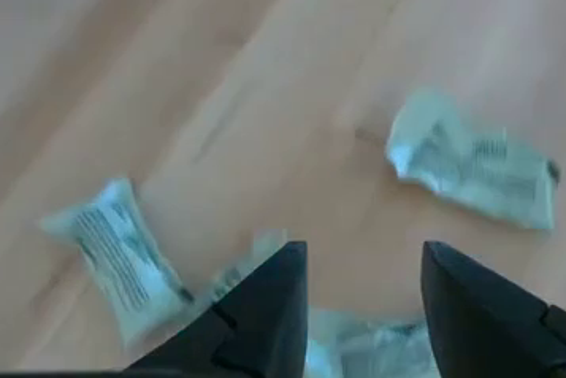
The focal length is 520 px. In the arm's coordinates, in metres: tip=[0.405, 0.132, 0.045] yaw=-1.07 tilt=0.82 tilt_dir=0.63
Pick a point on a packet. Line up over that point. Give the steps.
Packet: pixel (368, 359)
Where the gripper would land: (385, 316)
Gap right in the image ≈ -0.004 m
Gap up in the image ≈ -0.012 m
Image right, in the arm's axes = (cos(yaw), sin(yaw)) = (cos(-1.07), sin(-1.07)) = (0.480, -0.877)
Image up, in the arm's axes = (-sin(yaw), cos(yaw)) = (0.877, 0.480)
Move = gap right × image right + gap up × image up = -0.004 × (0.480, -0.877) + (-0.012) × (0.877, 0.480) = (-0.012, -0.002) m
Goal = tip + move = (0.405, 0.132) + (-0.012, -0.002) = (0.393, 0.130) m
Distance to move = √((-0.012)² + (-0.002)²) = 0.012 m
Lined up already (within 0.02 m)? 0.012 < 0.02, so yes
